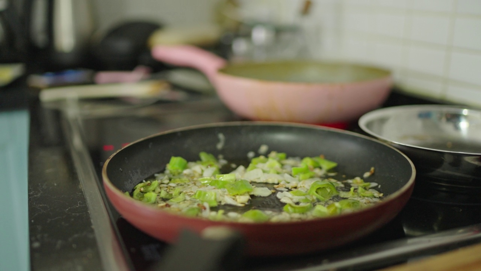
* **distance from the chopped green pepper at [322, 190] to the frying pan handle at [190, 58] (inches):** 15.9
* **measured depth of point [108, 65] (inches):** 45.9
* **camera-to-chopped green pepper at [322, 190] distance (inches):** 22.4
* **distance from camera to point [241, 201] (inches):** 21.9
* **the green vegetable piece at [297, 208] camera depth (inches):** 21.0
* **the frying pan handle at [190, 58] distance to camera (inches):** 35.9
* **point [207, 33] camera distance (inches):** 45.4
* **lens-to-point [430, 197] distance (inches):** 22.7
